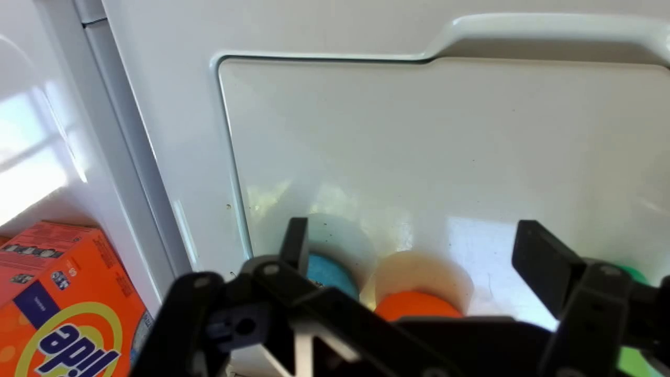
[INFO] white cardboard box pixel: No white cardboard box in view.
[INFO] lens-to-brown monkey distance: Not in the image.
